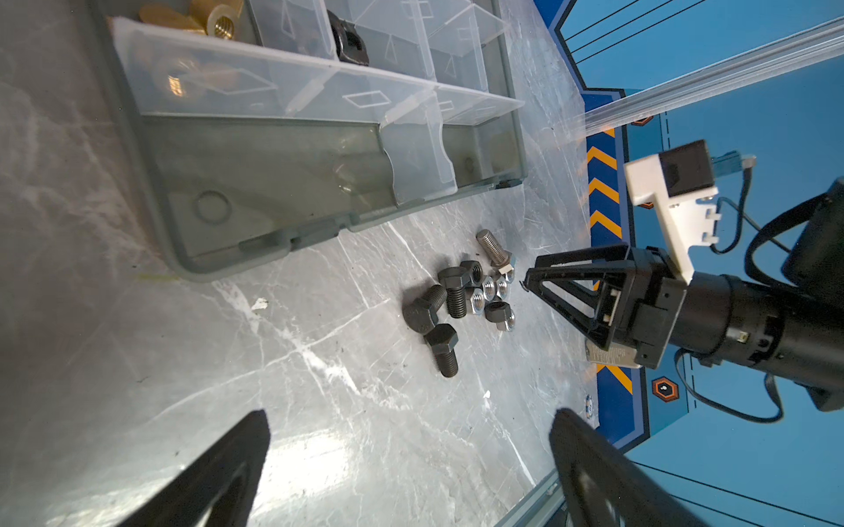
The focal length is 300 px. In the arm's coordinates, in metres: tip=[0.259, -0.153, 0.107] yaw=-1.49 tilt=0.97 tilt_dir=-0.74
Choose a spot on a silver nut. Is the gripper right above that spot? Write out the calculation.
Silver nut: pixel (476, 301)
Going straight down, the gripper lands at: (278, 377)
Gap right in the image ≈ 0.185 m
Gap up in the image ≈ 0.037 m
Image right, in the arm's axes = (cos(yaw), sin(yaw)) = (cos(-1.49), sin(-1.49)) = (0.081, -0.997)
Image up, in the arm's axes = (-sin(yaw), cos(yaw)) = (0.997, 0.081)
Move = gap right × image right + gap up × image up = 0.185 × (0.081, -0.997) + 0.037 × (0.997, 0.081) = (0.052, -0.181) m
Goal = tip + move = (0.259, -0.153) + (0.052, -0.181) = (0.311, -0.334) m
Length of the move = √(0.052² + (-0.181)²) = 0.188 m
Lined up (within 0.02 m)? 0.188 ≥ 0.02, so no
